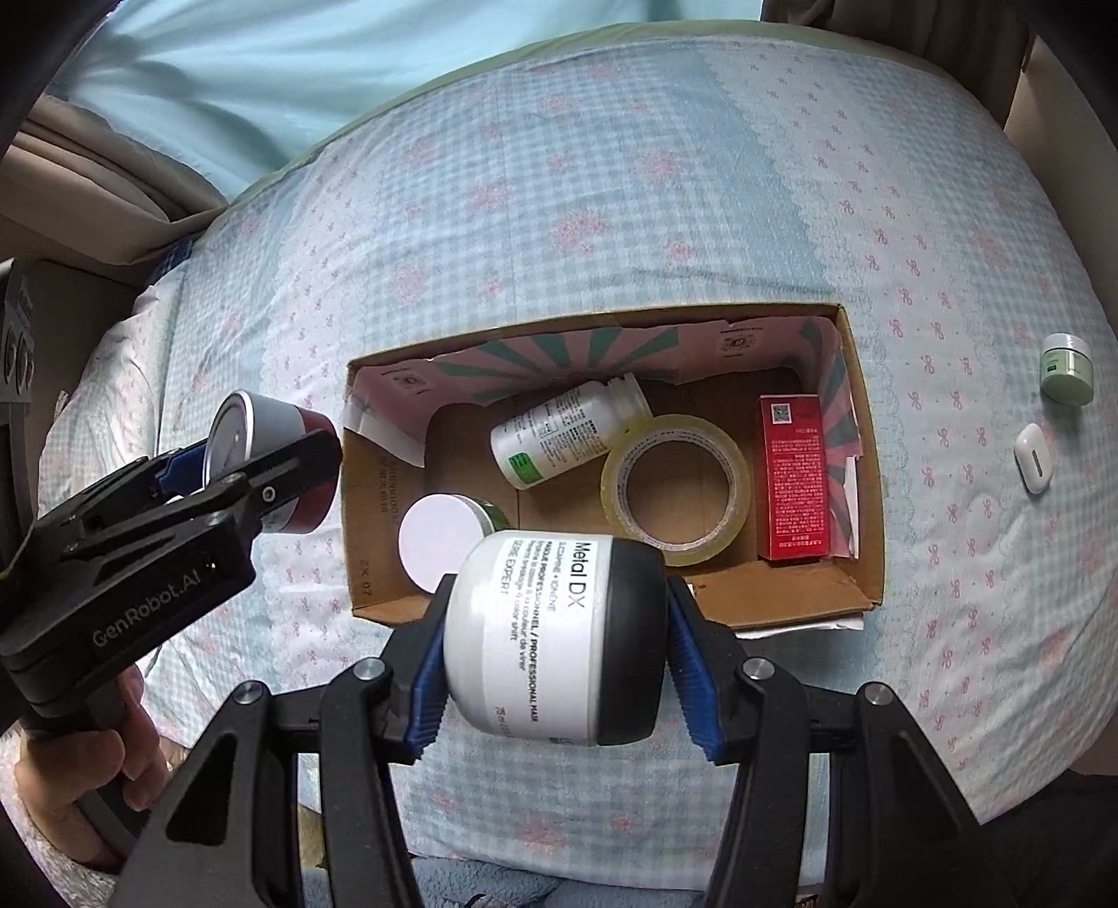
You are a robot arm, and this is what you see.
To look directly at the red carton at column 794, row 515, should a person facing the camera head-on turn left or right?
left

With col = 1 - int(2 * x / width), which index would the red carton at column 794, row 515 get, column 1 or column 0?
column 0

